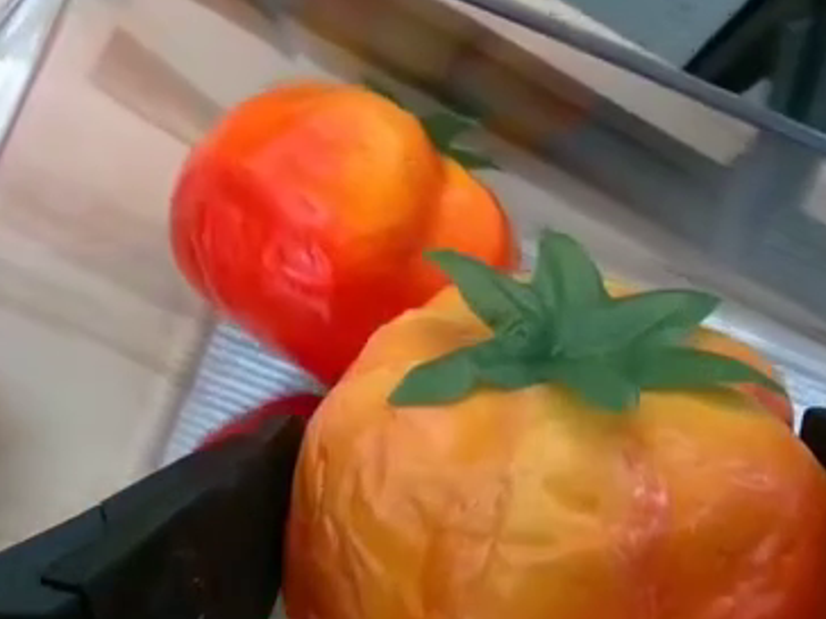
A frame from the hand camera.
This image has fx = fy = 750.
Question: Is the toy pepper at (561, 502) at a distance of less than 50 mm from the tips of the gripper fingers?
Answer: Yep

